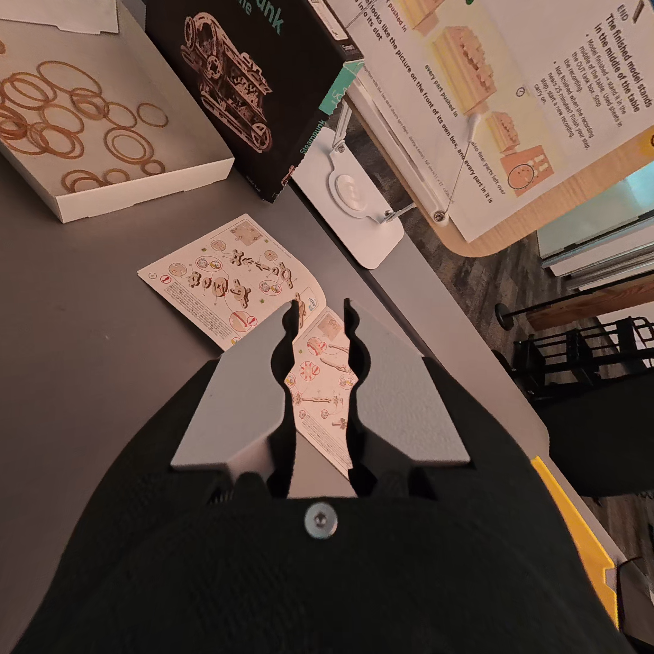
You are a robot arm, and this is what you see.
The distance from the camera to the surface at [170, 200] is 282 mm.
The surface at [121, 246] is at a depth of 245 mm.
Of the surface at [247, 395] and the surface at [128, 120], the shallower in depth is the surface at [247, 395].
